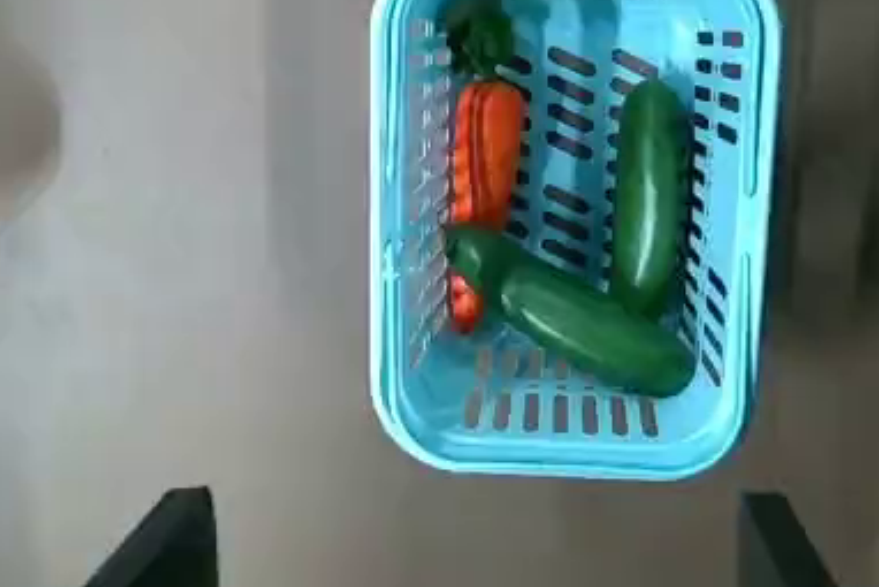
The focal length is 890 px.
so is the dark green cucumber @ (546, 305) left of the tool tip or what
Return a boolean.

false

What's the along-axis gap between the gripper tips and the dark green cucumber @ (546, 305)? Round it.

The dark green cucumber @ (546, 305) is 37 centimeters ahead.

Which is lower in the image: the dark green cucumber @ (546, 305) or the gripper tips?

In the image, the gripper tips appear lower than the dark green cucumber @ (546, 305).

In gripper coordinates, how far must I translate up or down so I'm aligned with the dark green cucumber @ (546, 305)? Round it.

For the arm to point straight at the dark green cucumber @ (546, 305), its up/down shift in gripper coordinates is 6 centimeters down.

